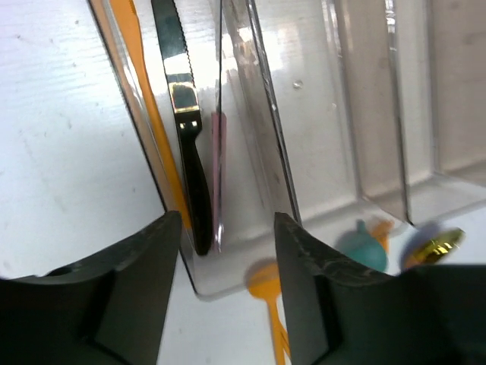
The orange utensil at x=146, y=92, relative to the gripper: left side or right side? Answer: Left
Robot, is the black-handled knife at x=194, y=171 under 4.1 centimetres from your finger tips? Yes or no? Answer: No
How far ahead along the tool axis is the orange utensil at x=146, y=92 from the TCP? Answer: Around 3.9 inches
